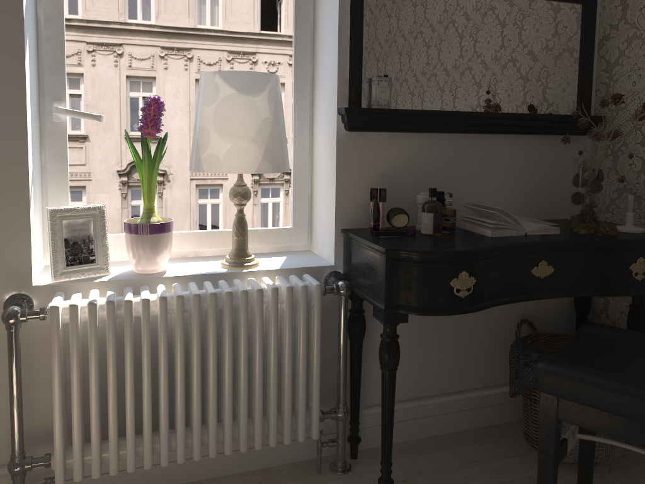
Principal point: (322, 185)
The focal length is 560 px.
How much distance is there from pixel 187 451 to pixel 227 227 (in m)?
0.77

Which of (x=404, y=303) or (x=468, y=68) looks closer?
(x=404, y=303)

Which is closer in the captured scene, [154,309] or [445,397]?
[154,309]

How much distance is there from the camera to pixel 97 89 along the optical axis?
1.88 meters

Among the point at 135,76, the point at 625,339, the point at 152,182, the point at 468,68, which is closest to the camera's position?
the point at 625,339

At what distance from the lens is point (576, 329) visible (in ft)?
7.54

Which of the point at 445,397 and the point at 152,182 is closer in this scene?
the point at 152,182

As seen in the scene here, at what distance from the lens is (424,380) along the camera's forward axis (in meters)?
2.12

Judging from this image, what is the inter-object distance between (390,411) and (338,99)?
1.02 meters

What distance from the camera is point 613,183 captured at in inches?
86.3

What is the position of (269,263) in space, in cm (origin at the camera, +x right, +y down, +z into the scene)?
(-19, 27, 197)

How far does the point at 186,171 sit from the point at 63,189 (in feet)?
1.34

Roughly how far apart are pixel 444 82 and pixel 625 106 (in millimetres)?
729

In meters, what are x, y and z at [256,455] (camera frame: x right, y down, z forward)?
(-0.23, 0.92, 1.91)

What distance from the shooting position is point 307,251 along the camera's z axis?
2183 mm

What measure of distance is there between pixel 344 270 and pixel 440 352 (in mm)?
546

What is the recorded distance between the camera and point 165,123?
1.96 meters

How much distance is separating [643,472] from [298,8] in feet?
6.73

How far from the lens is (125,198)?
194 cm

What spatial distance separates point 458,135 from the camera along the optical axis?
208 cm

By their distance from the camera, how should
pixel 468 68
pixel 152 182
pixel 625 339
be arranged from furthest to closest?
pixel 468 68 > pixel 152 182 > pixel 625 339

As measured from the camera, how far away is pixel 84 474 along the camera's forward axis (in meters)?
1.72

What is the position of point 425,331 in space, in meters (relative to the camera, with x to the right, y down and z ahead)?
(0.39, 0.55, 2.10)
